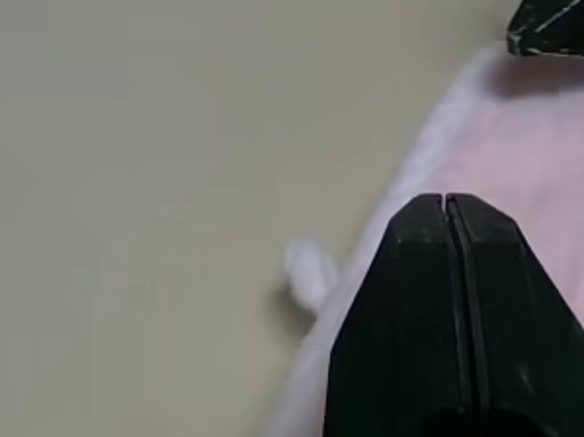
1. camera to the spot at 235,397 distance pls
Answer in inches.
I'd say 7.6 in.
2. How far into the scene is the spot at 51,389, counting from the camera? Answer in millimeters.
Depth: 201 mm.
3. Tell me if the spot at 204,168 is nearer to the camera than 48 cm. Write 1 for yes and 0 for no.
1
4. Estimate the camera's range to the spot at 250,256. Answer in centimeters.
Looks like 22.5 cm.
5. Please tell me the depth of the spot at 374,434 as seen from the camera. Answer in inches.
Maybe 3.1 in.
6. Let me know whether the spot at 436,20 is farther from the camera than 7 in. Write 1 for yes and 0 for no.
1
